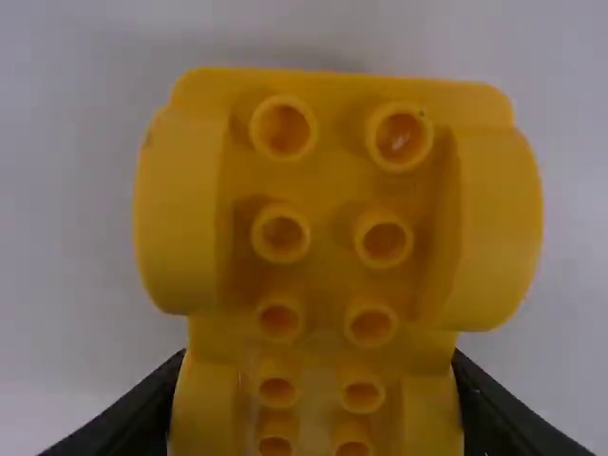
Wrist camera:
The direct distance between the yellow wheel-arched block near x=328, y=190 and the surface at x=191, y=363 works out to 43mm.
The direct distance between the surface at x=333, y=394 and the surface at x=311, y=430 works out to 10mm.
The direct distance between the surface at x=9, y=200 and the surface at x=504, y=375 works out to 149mm.
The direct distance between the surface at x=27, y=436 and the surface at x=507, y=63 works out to 183mm.
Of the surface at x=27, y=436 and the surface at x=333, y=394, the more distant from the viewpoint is the surface at x=27, y=436.
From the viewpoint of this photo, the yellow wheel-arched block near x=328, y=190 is 62mm away.
